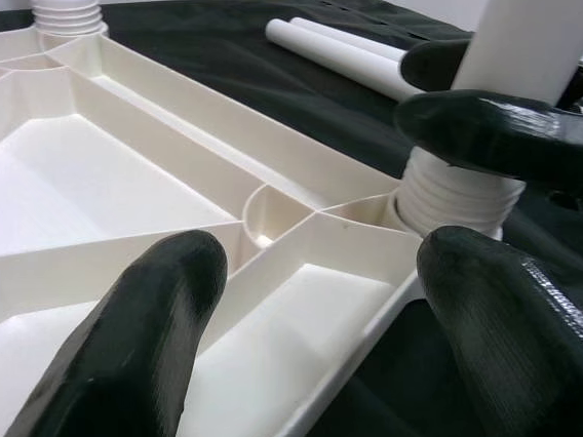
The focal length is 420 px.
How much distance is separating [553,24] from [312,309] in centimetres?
13.1

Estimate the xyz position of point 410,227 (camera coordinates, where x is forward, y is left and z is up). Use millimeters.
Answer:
(193, -54, -4)

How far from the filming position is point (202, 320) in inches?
3.45

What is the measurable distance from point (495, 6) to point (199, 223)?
0.156m

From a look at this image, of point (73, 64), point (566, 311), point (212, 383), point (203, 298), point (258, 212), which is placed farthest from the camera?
point (73, 64)

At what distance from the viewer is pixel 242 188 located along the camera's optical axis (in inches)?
8.44

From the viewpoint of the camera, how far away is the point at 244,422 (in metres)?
0.127

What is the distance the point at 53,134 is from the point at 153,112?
0.222 ft

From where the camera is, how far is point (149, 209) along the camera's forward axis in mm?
215

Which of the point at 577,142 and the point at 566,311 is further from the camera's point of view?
the point at 577,142

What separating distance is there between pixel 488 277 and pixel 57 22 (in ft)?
1.119

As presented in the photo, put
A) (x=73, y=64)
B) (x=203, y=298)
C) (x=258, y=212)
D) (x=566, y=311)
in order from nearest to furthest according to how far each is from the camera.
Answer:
(x=566, y=311), (x=203, y=298), (x=258, y=212), (x=73, y=64)

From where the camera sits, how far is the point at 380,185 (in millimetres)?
219

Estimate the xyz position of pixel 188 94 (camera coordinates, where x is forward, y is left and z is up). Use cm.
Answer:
(28.2, 7.0, 8.4)

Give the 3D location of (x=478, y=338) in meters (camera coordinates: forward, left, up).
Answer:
(0.075, -0.033, -0.021)

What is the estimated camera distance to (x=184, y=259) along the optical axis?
0.083 meters

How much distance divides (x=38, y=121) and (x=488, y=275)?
0.273 m

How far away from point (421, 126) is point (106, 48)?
25.3 cm

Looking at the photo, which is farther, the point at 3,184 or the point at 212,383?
the point at 3,184

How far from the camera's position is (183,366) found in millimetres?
74

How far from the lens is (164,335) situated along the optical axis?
2.50 inches

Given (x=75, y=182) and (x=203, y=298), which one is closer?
(x=203, y=298)

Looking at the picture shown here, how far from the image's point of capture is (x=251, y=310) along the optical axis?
0.539 ft
